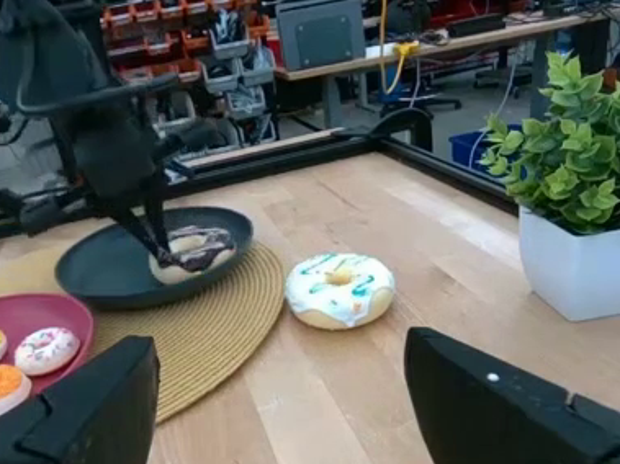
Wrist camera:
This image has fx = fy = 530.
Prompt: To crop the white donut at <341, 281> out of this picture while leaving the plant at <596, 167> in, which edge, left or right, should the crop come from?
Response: Left.

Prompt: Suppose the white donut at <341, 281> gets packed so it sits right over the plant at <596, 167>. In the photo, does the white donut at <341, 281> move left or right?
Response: Right.

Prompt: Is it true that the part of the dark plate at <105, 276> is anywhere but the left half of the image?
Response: No.

